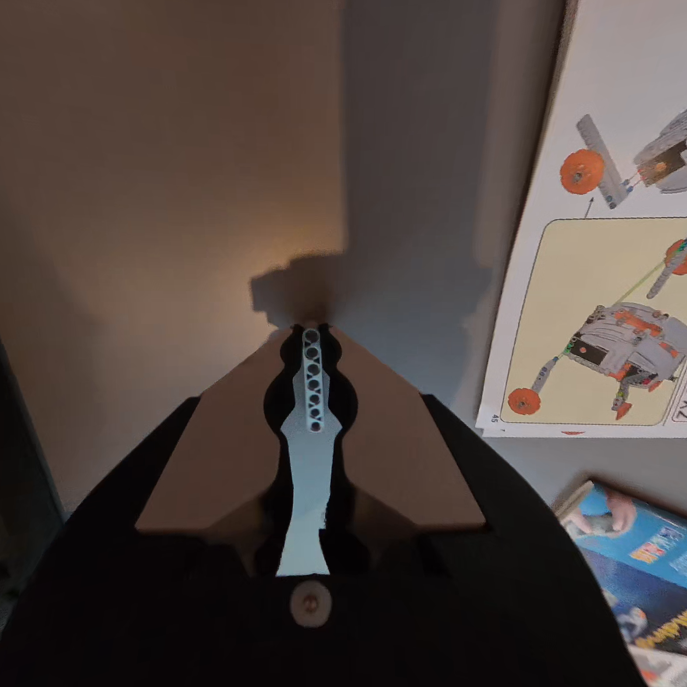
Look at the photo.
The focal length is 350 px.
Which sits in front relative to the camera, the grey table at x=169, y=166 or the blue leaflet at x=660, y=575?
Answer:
The grey table.
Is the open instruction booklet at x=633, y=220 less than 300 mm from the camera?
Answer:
Yes.
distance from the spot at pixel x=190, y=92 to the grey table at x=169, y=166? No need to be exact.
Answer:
Approximately 26 mm.
